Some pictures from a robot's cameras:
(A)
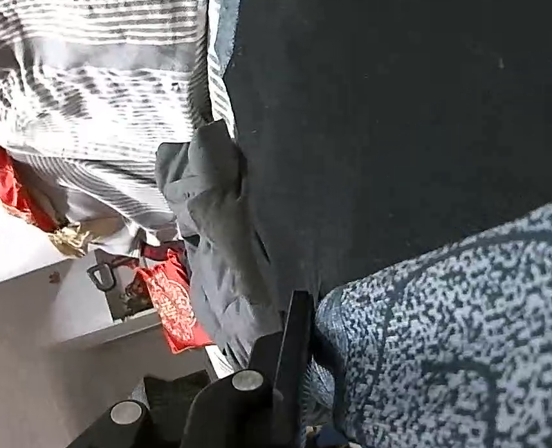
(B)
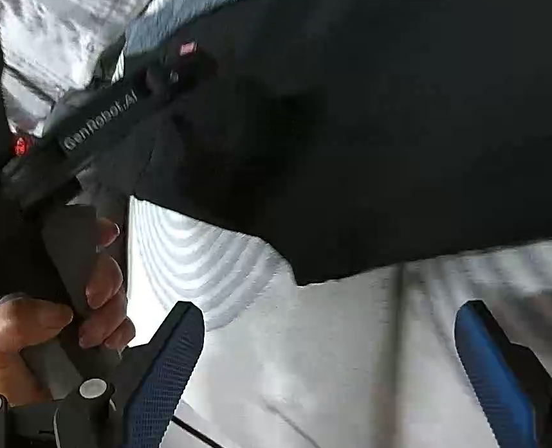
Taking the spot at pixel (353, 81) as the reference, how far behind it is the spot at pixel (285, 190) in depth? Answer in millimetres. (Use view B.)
About 44 mm further away.
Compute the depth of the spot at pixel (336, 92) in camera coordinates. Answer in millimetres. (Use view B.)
The depth is 189 mm.
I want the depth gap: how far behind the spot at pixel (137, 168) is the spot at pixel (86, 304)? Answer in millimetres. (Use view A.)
My estimate is 2242 mm.
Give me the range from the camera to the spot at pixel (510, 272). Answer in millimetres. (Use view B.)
Close to 134 mm.
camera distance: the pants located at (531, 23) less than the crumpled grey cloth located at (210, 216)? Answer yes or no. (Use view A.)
Yes.
